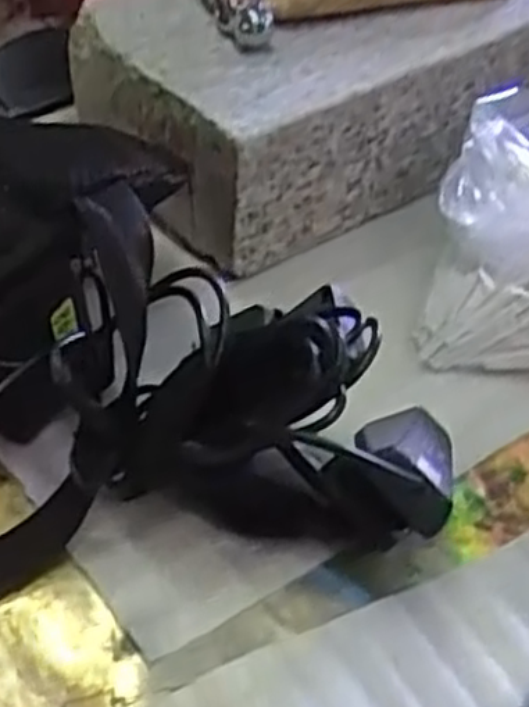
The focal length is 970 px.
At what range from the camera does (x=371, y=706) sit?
1.020 ft

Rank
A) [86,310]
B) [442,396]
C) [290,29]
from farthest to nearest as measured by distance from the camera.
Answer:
[290,29] → [442,396] → [86,310]

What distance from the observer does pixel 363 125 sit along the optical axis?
0.449 meters

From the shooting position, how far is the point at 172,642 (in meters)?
0.323

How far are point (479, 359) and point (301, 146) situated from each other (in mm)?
120

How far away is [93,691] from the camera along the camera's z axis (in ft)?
1.025

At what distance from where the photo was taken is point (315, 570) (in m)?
0.351

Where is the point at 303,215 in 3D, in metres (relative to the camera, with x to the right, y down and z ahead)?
(0.018, -0.064, 0.463)

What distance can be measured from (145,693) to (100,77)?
0.301 m

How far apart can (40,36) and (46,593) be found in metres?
0.481

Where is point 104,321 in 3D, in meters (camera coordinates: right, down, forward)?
(-0.058, -0.011, 0.348)

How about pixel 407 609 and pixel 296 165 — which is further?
pixel 296 165

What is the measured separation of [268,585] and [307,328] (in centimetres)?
9.9

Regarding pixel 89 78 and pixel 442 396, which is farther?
pixel 89 78

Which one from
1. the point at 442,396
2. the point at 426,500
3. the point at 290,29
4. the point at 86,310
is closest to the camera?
the point at 426,500

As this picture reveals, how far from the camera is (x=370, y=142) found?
46.0 cm

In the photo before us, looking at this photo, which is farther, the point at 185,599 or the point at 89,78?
the point at 89,78

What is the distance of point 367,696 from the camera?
1.026 ft

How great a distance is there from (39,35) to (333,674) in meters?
0.535

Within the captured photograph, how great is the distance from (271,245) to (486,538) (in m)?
0.172

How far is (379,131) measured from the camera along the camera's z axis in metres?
0.459

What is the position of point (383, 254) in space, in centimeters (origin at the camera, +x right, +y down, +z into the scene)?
(5.8, -4.8, 48.4)

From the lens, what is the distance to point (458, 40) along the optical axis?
469 millimetres
